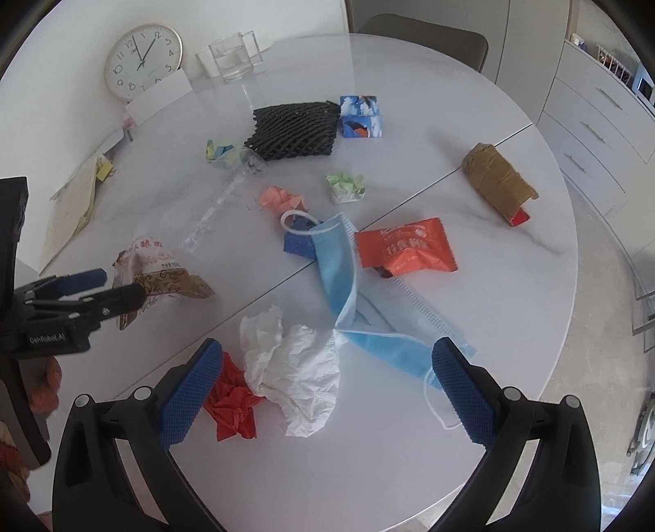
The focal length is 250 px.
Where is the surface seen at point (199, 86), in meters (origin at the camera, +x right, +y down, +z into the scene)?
(-0.350, -0.517, 0.508)

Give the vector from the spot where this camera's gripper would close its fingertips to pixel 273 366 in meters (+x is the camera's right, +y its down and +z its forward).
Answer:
(-0.038, 0.033, 0.041)

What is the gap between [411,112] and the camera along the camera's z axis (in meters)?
0.306

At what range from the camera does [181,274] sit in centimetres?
20.9

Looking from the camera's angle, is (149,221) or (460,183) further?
(149,221)

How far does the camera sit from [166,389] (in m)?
0.068

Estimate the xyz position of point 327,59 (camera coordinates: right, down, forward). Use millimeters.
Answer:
(8, -494, 442)

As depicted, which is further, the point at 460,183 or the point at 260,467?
the point at 460,183

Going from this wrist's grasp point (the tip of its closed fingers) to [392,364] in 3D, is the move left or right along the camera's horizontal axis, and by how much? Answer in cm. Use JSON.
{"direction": "right", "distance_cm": 4.9}

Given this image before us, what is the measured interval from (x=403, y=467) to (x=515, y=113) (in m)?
0.551

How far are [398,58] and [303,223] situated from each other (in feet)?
1.744

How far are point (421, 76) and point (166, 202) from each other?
1.675 ft

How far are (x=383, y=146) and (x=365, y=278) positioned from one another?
17.7 cm

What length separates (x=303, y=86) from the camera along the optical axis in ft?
1.258

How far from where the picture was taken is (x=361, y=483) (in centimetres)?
14.5

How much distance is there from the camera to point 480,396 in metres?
0.064

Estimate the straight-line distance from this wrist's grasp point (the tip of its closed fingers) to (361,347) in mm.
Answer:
62

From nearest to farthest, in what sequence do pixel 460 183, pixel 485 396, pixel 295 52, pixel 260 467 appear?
pixel 485 396 → pixel 260 467 → pixel 460 183 → pixel 295 52

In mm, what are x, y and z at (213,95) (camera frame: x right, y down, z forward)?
(-259, -410, 446)

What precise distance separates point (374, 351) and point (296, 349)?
57mm

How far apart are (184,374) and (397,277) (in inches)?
6.96

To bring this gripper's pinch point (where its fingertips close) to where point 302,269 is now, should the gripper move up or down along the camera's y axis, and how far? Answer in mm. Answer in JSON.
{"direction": "up", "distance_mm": 37}

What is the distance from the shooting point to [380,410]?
169 millimetres

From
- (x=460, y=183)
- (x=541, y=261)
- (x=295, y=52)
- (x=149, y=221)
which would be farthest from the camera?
(x=295, y=52)

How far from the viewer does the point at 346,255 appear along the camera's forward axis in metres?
0.174

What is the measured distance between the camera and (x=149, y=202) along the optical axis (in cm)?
31.1
